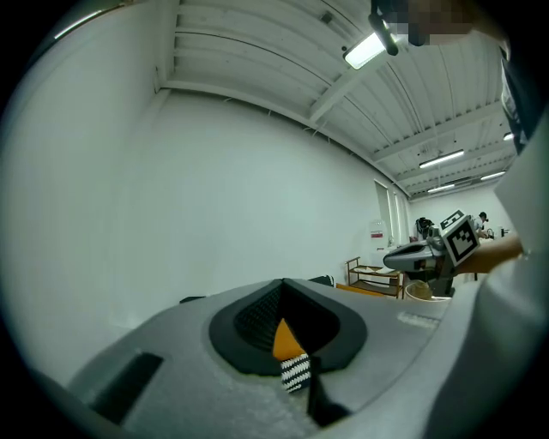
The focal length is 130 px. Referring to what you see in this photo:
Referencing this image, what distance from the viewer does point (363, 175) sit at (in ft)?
7.558

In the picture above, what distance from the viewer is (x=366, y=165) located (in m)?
2.500

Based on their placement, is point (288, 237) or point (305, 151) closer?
point (288, 237)

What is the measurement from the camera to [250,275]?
3.509 feet

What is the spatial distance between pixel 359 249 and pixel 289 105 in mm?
2332

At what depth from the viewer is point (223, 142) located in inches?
44.39

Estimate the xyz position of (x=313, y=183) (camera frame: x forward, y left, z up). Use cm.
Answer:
(157.8, -45.9, 42.9)

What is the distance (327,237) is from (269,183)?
0.957 meters

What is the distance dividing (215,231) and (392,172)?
180.13 inches

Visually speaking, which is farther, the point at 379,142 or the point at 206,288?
the point at 379,142

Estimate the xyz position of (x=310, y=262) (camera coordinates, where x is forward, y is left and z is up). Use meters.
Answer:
(1.374, -0.365, -0.505)

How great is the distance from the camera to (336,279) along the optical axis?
1525 mm

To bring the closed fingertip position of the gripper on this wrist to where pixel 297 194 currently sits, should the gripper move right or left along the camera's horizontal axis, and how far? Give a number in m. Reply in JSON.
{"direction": "right", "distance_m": 0.216}

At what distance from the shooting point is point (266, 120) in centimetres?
140.7

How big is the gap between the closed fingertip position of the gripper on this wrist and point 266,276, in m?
1.137

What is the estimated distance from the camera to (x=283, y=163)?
1.414 m

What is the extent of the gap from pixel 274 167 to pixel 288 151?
1.118 ft

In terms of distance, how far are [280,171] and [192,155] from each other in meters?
0.890

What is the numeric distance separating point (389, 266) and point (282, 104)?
1.871 m

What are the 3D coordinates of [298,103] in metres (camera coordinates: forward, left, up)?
(1.389, -0.278, 1.537)

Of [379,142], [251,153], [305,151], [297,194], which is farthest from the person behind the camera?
[379,142]

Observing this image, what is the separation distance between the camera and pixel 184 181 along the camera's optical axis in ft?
3.047

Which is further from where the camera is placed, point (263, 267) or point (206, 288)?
point (263, 267)

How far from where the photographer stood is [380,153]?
2.156 m

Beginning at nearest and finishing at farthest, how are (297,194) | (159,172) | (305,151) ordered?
(159,172)
(297,194)
(305,151)

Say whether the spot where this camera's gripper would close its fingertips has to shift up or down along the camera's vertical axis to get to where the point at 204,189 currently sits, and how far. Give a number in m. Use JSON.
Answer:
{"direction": "up", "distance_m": 0.290}

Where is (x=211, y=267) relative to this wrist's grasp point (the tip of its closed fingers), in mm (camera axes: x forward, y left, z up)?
(829, 539, -353)
